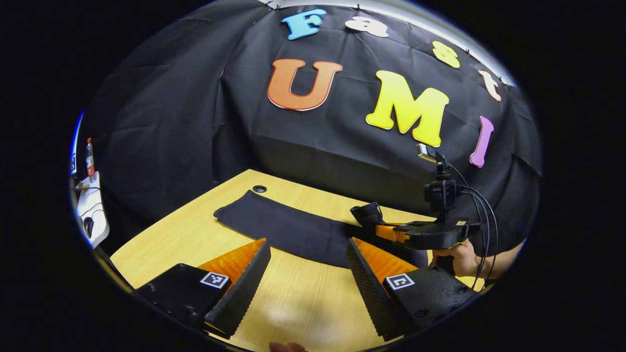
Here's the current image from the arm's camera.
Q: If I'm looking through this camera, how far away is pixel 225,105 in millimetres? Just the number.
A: 602
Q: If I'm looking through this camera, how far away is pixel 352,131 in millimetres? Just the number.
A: 557
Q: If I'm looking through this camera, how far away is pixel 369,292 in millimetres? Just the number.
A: 70
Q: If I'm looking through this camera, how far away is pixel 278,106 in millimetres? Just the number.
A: 570
